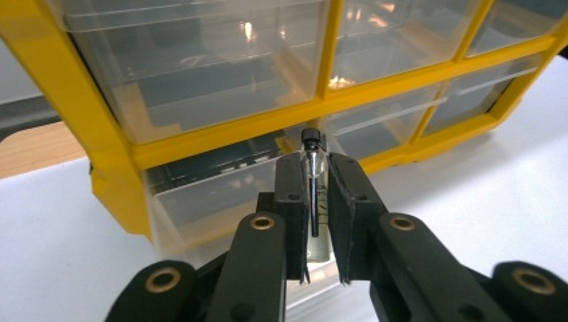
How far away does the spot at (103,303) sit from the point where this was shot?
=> 21.8 cm.
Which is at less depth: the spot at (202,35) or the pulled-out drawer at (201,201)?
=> The spot at (202,35).
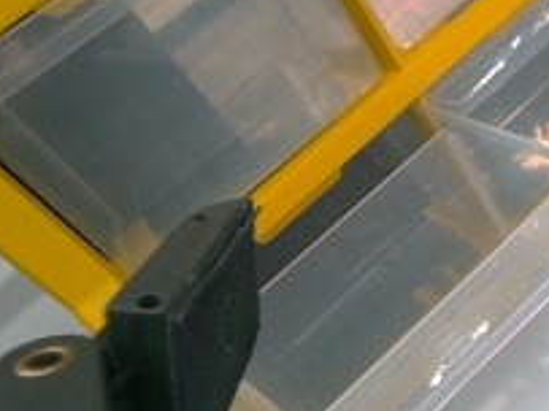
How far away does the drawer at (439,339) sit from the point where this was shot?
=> 13.2 cm.
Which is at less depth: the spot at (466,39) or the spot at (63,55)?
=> The spot at (63,55).
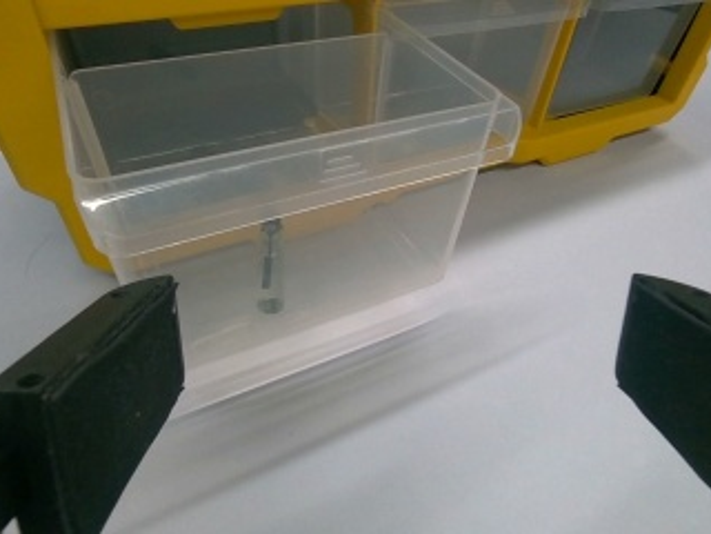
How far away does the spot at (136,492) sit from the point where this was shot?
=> 15.5 cm.
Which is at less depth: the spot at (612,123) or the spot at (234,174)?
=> The spot at (234,174).
